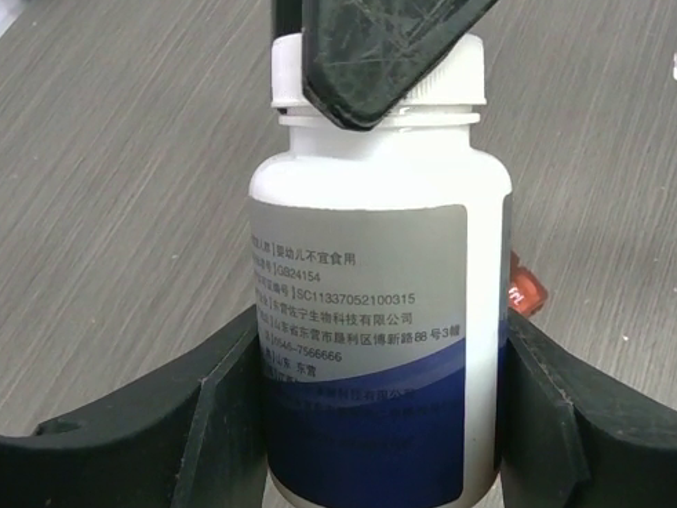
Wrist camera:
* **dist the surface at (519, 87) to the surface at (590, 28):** 0.086m
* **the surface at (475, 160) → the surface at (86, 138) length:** 0.460m
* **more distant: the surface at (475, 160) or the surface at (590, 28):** The surface at (590, 28)
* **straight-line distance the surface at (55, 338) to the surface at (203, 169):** 0.158m
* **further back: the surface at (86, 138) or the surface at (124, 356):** The surface at (86, 138)
